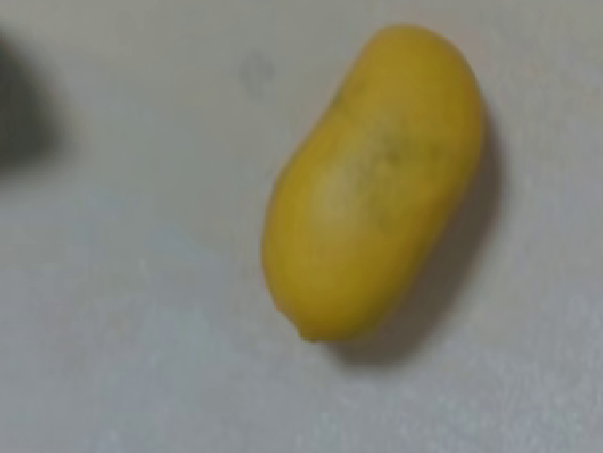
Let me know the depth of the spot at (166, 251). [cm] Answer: Approximately 37.8 cm.
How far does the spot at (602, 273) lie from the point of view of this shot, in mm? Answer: That's 392 mm.
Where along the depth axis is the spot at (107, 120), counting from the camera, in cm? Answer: Its depth is about 37.7 cm.
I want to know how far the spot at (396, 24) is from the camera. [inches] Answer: Maybe 15.2 in.
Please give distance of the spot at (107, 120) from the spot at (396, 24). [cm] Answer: About 12.1 cm.
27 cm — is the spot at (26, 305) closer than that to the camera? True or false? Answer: False.
